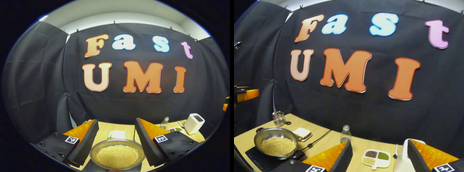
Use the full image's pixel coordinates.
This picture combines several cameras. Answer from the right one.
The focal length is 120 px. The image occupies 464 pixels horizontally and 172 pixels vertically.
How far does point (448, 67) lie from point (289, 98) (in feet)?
4.812

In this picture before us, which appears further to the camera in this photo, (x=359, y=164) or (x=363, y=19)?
(x=363, y=19)

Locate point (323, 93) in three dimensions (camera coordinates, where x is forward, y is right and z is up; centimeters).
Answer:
(97.3, -21.7, -6.8)

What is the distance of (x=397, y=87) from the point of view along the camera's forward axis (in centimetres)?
71.5

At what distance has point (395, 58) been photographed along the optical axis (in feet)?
2.311

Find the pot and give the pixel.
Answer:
(276, 142)

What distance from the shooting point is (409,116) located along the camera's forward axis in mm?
709

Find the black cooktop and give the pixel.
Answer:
(257,160)

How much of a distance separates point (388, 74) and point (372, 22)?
0.451 m

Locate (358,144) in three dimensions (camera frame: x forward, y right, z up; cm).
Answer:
(69.3, 4.6, -43.7)

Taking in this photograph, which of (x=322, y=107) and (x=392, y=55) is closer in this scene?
(x=392, y=55)

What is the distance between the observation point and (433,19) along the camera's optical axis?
0.546 metres

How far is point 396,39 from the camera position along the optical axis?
2.261 ft

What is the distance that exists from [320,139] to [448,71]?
0.974 metres

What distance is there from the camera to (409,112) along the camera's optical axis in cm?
70.4

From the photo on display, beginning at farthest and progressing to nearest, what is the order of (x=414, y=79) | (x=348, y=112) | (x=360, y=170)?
(x=348, y=112), (x=414, y=79), (x=360, y=170)

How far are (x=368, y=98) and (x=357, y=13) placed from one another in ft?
2.450

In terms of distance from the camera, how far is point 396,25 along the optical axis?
667mm

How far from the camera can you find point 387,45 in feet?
2.372
